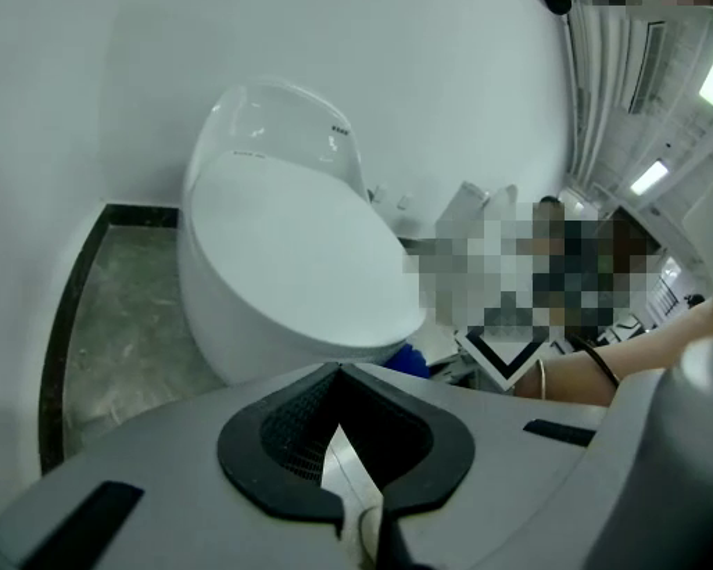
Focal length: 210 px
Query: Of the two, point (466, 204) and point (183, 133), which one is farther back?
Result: point (466, 204)
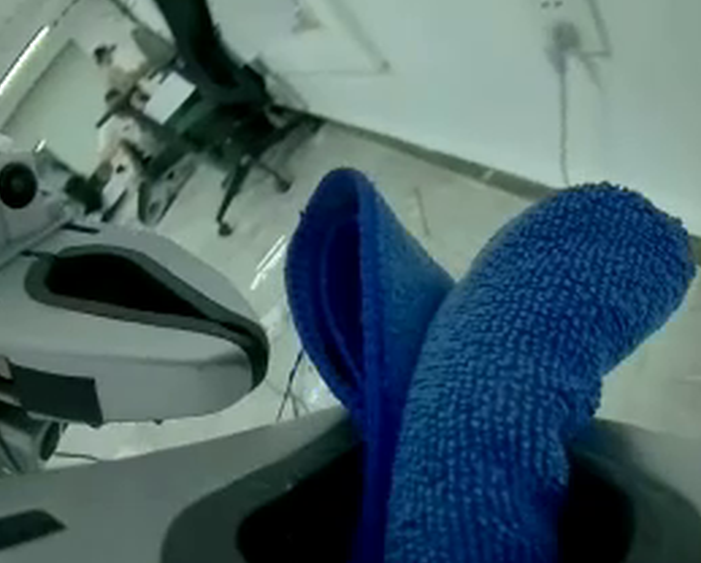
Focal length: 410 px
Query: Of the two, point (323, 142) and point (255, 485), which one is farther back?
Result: point (323, 142)
